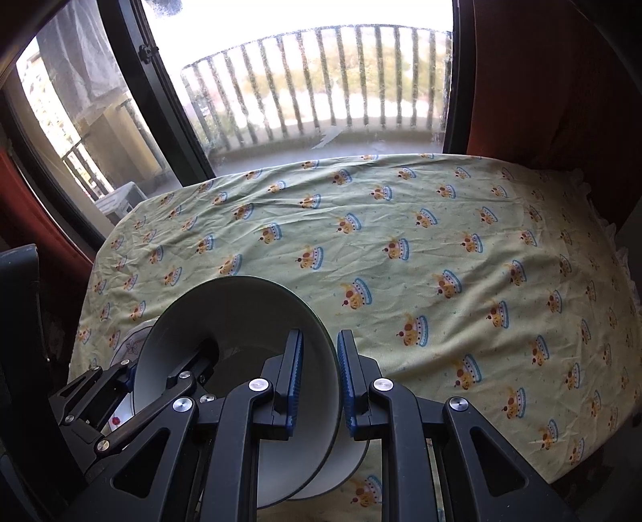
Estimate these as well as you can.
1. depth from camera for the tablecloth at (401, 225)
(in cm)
34.3
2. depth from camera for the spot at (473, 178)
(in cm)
38.2
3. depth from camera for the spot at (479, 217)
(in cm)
33.1
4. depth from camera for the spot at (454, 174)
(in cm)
39.1
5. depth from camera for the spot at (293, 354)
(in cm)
9.6
